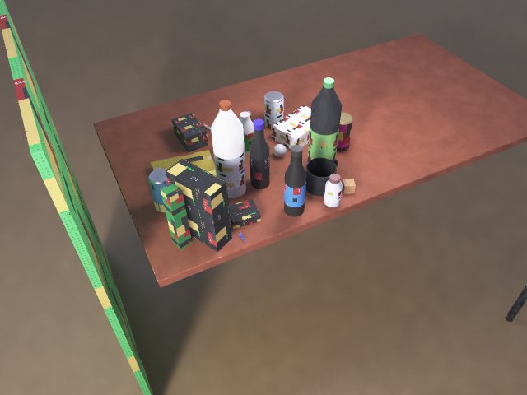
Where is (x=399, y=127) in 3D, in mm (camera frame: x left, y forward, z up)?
(-480, 1672, 248)

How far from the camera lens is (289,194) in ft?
4.33

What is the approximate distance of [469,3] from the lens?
397.7 cm

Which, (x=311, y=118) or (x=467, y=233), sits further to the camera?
(x=467, y=233)

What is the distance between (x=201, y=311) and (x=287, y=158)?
2.542 ft

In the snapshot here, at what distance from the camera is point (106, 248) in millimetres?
2174

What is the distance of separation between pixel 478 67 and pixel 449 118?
72.47 inches

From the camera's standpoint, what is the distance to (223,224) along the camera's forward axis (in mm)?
1247

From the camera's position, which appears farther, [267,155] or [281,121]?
[281,121]

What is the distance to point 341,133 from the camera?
1516mm

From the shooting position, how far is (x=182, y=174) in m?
1.19

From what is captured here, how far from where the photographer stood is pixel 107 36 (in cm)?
365.4

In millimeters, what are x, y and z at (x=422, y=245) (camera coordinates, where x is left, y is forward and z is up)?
(-721, 2156, -219)

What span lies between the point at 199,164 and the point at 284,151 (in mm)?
277

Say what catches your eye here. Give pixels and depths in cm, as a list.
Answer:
- bottle (324,123): 136.3 cm

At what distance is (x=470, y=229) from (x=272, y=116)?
1190 millimetres

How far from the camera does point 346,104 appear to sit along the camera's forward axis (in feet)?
5.82

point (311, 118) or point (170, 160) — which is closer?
point (311, 118)
